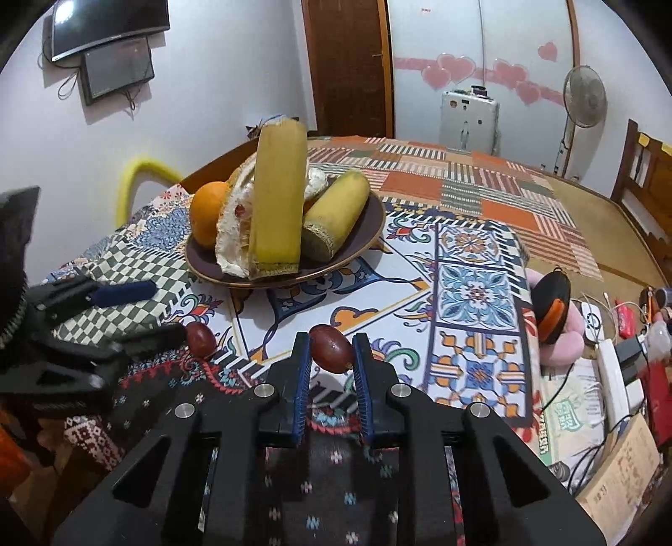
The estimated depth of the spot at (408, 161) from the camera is 89.2 cm.
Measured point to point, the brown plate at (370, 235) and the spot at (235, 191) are 10.7 cm apart.
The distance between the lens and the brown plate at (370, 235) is 20.1 cm.
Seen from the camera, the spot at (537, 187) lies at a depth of 73.1 cm.
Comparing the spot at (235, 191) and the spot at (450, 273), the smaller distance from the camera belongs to the spot at (235, 191).
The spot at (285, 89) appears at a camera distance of 198.9 cm.
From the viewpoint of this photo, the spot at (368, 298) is 18.8 cm away.
